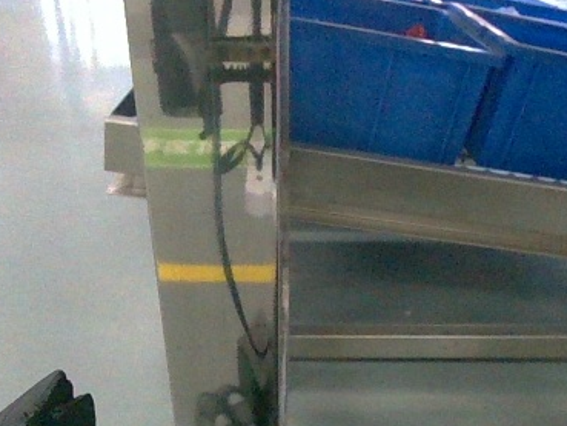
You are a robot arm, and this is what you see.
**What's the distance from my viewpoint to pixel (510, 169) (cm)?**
88.6

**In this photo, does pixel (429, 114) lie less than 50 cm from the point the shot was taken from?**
no

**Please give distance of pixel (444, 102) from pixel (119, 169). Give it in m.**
0.441

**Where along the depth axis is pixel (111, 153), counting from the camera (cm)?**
80.6

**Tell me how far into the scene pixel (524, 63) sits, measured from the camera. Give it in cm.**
81.5

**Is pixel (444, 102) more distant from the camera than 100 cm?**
no

